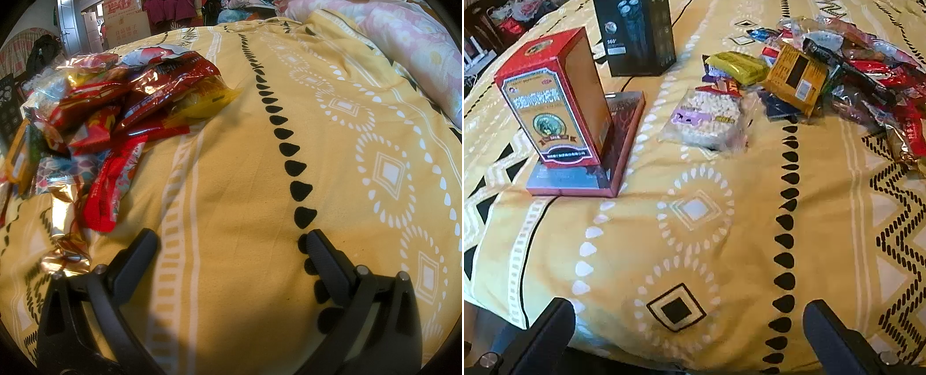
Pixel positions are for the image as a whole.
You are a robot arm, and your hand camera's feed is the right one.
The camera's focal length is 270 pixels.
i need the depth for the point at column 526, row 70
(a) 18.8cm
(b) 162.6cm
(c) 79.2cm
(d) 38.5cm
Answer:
a
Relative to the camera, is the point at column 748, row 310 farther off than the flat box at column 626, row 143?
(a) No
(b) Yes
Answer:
a
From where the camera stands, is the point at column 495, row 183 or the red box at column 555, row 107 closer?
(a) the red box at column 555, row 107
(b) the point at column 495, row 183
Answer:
a
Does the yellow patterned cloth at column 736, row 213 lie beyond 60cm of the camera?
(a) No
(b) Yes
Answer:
a
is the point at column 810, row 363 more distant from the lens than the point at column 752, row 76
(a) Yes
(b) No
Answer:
b
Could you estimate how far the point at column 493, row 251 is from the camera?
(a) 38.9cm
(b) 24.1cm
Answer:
b
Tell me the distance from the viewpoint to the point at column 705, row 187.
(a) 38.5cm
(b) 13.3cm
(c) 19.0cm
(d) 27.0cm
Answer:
d
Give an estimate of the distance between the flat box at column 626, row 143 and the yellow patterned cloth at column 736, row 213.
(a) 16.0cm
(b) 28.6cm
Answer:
a
